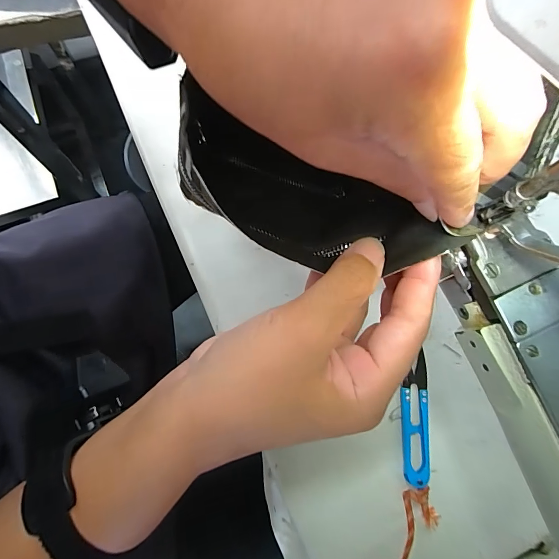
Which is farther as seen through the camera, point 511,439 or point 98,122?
point 98,122

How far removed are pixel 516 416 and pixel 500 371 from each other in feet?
0.07

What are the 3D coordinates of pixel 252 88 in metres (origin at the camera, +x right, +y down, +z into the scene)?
(-0.008, -0.057, 0.103)

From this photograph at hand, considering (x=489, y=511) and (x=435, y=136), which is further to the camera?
(x=489, y=511)

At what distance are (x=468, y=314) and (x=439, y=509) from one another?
17.4 centimetres

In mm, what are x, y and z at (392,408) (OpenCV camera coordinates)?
(90, 103, 274)

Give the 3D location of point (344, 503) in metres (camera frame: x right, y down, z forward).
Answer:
(0.049, 0.167, 0.257)

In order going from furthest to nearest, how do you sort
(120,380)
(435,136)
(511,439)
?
(120,380) → (511,439) → (435,136)

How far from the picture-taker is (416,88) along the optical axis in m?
0.08

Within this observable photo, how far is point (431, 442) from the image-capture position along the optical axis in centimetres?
27.3

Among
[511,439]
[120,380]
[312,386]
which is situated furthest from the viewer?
[120,380]

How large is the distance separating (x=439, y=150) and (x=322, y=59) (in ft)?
0.14

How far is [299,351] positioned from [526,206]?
112mm

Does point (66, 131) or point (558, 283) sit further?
point (66, 131)

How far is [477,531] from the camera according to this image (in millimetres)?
253

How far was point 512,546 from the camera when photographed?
252 millimetres

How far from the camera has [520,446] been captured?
17.0cm

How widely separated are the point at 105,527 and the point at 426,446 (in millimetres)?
221

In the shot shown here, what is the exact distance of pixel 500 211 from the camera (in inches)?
6.18

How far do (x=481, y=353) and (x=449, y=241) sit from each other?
60 millimetres

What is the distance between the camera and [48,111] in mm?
943

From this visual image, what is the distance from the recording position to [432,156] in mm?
103

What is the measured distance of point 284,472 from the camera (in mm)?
258
